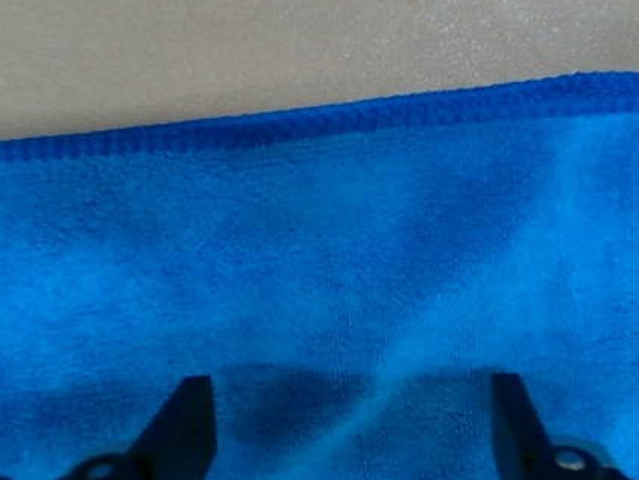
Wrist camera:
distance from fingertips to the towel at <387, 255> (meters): 0.044
